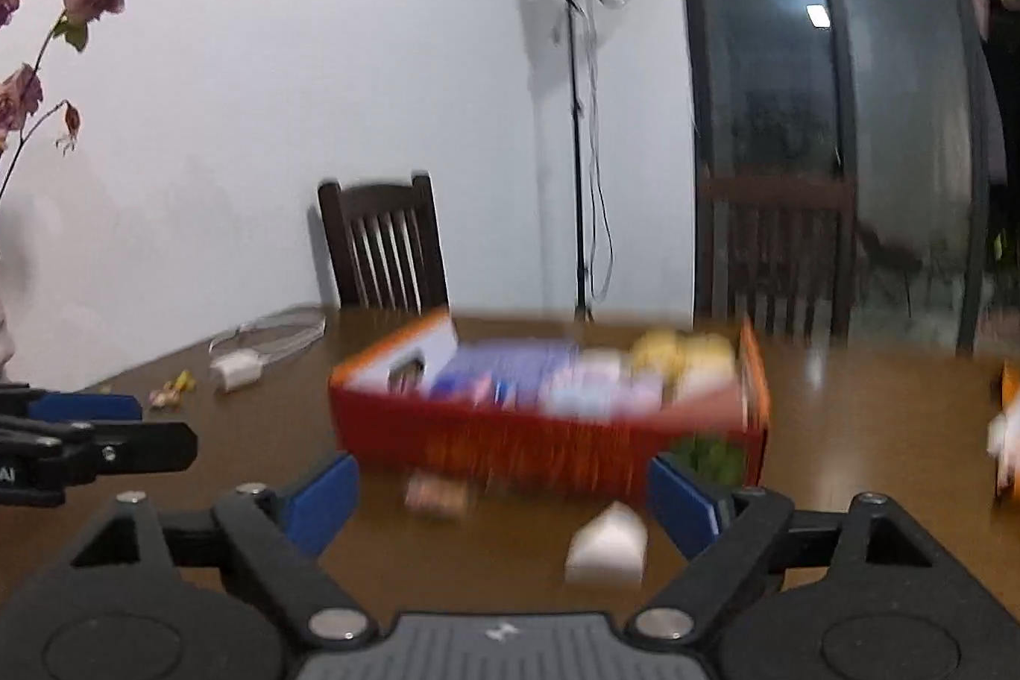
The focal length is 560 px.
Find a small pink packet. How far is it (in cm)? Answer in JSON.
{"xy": [436, 498], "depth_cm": 36.1}
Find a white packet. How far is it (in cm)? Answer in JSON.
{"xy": [608, 550], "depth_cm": 29.1}
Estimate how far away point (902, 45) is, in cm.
145.7
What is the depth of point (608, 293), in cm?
208.7
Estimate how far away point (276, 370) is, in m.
0.666
